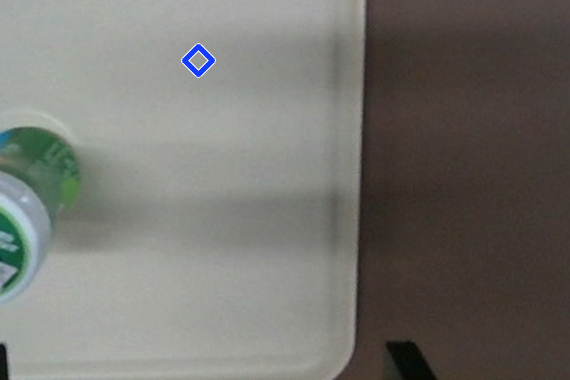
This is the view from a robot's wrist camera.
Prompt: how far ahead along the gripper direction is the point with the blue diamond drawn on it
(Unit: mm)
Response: About 171 mm.

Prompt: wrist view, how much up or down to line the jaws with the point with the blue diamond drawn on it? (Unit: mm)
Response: 66 mm up.

